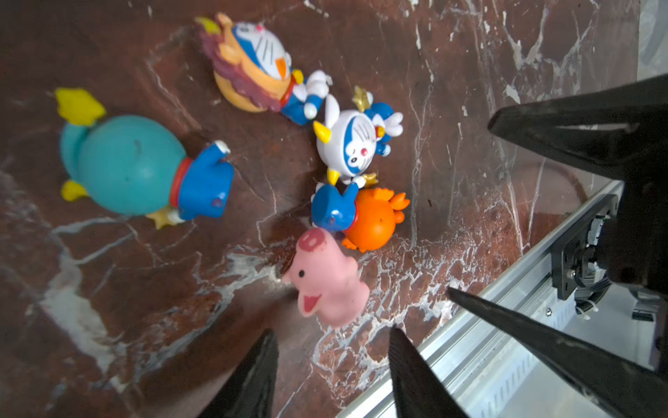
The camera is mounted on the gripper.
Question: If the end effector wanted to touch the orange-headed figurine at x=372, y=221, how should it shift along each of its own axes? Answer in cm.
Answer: Move the gripper 2.1 cm right, 3.1 cm up and 3.8 cm forward.

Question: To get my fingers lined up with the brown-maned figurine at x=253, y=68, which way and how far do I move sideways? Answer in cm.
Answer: Roughly 2.6 cm left.

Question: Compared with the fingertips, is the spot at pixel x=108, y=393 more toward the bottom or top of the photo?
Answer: The spot at pixel x=108, y=393 is closer to the bottom edge than the fingertips.

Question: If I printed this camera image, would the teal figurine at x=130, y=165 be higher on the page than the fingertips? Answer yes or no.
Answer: Yes.

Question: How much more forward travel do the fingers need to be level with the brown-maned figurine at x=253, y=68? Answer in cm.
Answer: 3.0 cm or so.

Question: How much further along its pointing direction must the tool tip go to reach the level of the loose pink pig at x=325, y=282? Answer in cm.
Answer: 1.4 cm along the approach axis.

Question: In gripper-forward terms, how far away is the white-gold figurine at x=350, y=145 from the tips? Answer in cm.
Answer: 4.2 cm or so.

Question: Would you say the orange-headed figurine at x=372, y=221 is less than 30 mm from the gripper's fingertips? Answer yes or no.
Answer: no

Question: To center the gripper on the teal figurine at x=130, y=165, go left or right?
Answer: Left for the teal figurine at x=130, y=165.

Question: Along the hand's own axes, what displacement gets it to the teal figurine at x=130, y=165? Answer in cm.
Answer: The hand-frame displacement from the fingertips to the teal figurine at x=130, y=165 is 5.9 cm left, 6.7 cm up and 0.6 cm forward.

